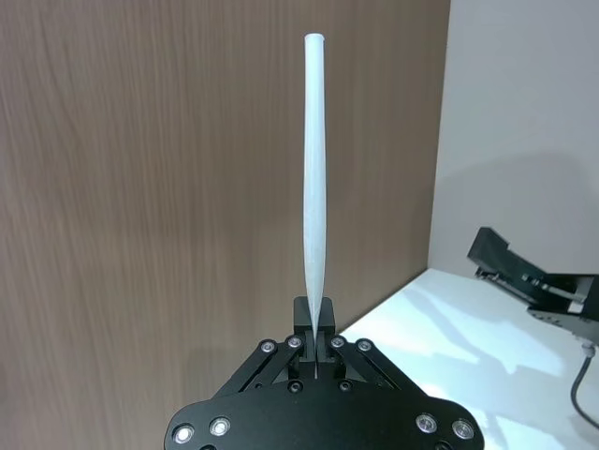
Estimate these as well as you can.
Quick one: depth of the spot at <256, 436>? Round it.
4 inches
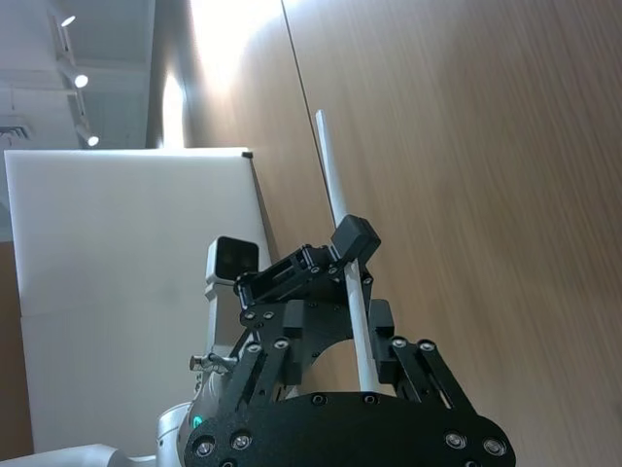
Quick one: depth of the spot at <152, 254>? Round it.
31 inches
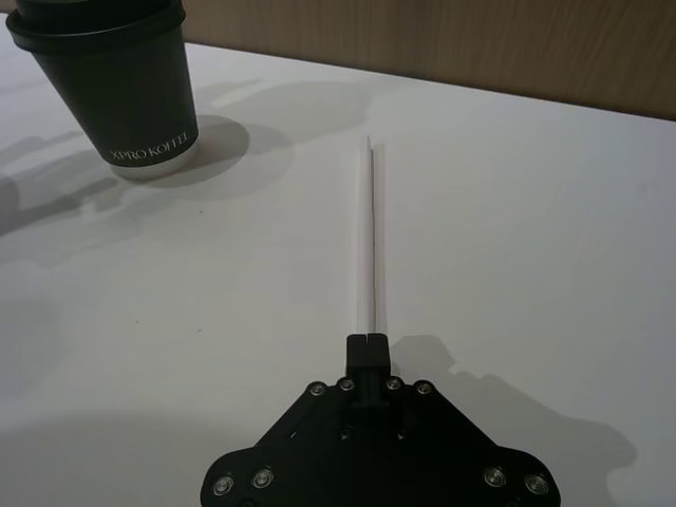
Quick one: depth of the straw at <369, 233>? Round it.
9 inches
